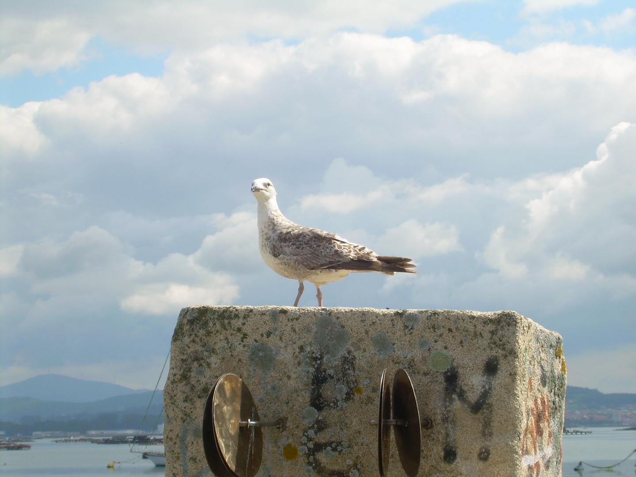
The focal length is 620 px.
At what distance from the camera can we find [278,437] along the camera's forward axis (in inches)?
171

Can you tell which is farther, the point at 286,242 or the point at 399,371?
the point at 286,242

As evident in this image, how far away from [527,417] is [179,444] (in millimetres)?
2498

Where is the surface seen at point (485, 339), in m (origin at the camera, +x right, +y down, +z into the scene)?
(1.17, 0.70, 4.30)

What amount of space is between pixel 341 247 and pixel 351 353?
2.17 meters

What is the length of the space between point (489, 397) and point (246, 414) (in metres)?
1.65

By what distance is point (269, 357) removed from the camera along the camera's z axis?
4418 mm

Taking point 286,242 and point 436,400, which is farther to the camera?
point 286,242

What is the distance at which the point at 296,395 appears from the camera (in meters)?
4.38

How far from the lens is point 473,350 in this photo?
430 centimetres

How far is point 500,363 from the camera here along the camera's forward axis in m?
4.25

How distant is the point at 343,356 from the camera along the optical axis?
4367 millimetres

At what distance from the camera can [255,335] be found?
445cm

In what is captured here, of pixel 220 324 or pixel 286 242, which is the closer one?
pixel 220 324

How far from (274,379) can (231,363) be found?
1.10ft

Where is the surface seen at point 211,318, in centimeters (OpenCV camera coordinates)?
(-78, 58, 451)

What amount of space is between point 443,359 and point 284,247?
253cm

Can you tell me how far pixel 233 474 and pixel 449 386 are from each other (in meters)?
1.57

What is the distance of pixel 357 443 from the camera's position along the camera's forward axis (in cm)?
431

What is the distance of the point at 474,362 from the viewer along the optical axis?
4281 millimetres

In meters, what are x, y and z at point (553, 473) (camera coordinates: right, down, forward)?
(1.97, 1.96, 5.15)
